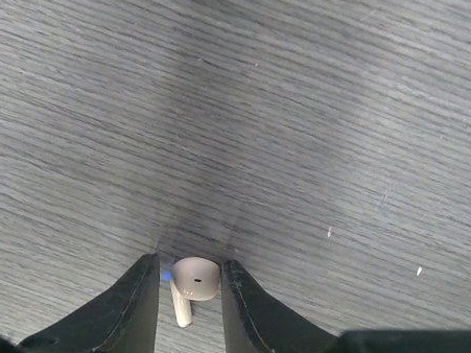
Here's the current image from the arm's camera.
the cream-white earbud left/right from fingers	0.003 meters right.
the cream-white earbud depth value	0.148 meters.
